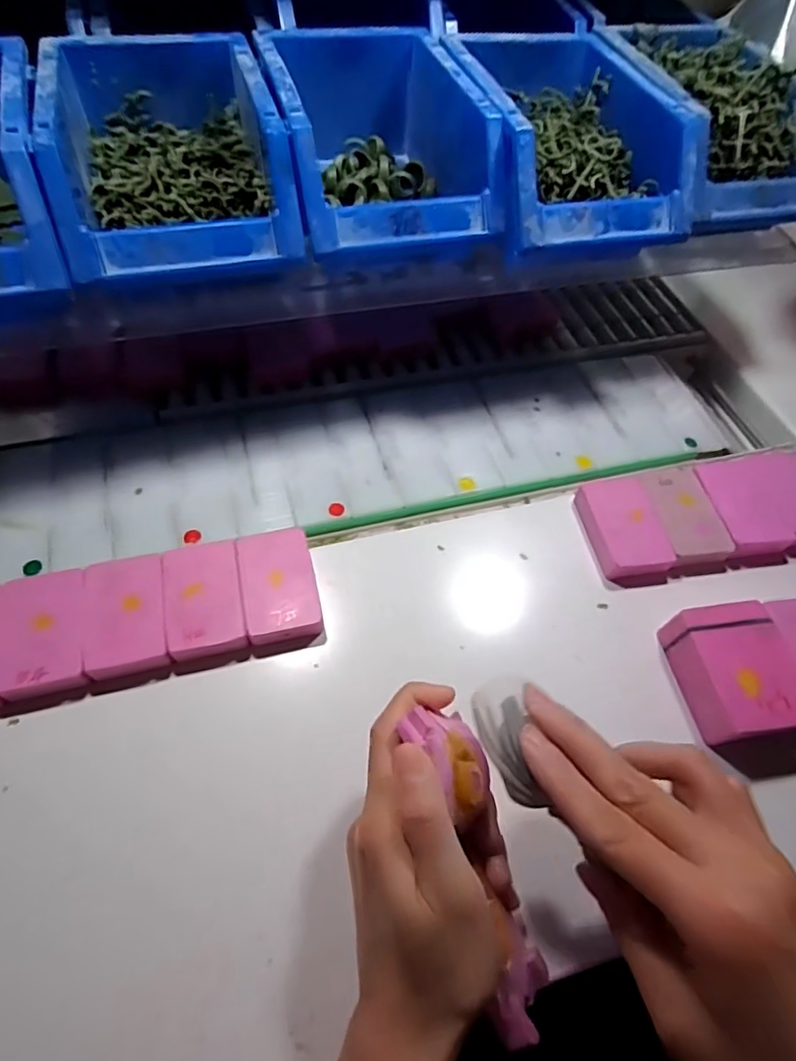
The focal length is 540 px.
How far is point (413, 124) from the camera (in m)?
0.315
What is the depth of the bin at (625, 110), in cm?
36.7
